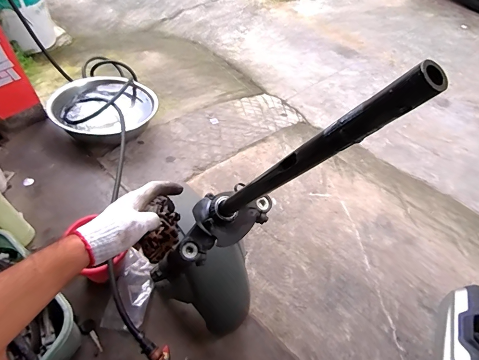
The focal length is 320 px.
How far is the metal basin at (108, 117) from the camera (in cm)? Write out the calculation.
Edges: (45, 108), (158, 108)
Real size: about 40.8 cm
Size in the image = 158 - 45 = 113 px
Depth = focal length * real size / size in the image = 320 * 40.8 / 113 = 115.5 cm
